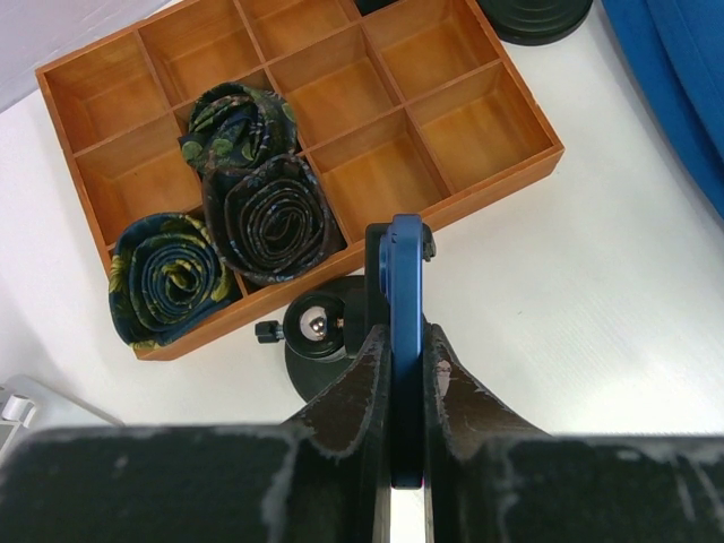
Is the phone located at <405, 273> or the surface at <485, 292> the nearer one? The phone located at <405, 273> is nearer the lens.
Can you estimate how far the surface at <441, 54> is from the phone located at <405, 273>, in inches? roughly 14.5 in
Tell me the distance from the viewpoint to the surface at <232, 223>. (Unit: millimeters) That's 365 mm.
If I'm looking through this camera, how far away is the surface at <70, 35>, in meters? The camera is 0.473 m from the surface at <70, 35>.
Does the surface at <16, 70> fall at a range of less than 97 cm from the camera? yes
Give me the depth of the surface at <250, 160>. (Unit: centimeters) The depth is 35.8 cm.
